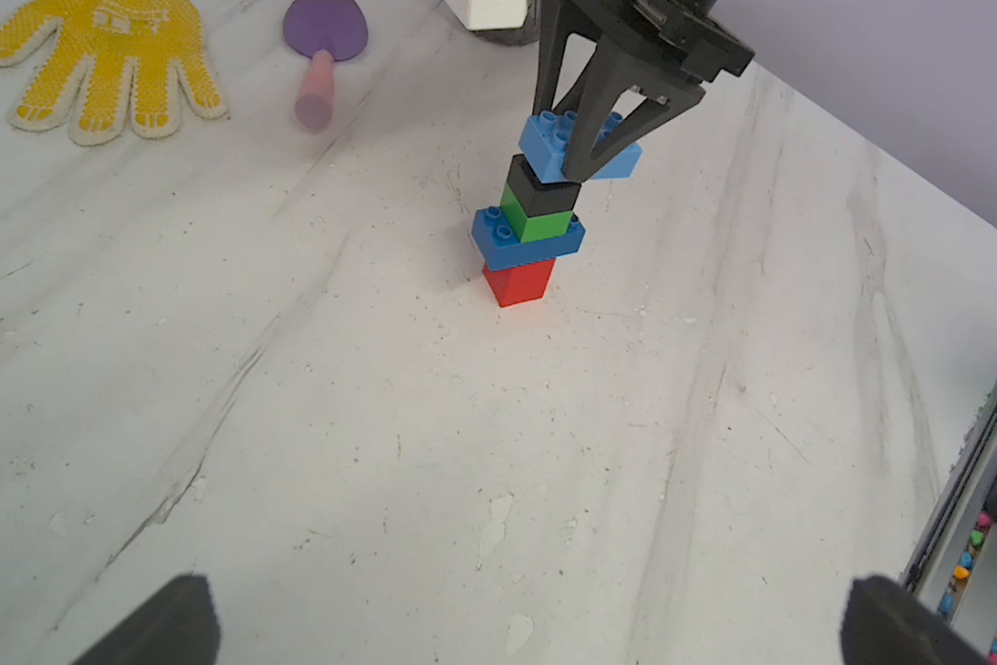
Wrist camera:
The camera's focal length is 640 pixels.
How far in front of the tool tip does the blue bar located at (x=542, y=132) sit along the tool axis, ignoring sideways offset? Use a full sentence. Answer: Along where the gripper points, the separation between its tips and the blue bar located at (x=542, y=132) is 0.276 m.
